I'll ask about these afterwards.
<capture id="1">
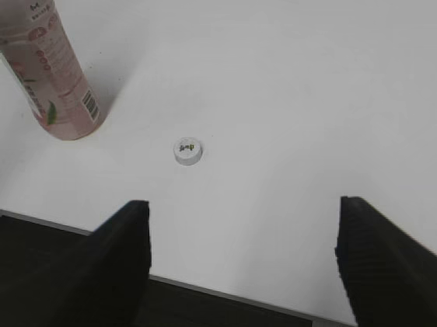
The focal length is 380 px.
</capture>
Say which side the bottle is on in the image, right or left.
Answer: Left.
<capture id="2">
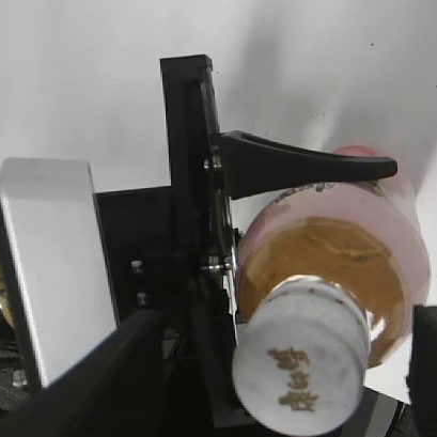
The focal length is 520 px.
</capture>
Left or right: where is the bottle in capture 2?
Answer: Right.
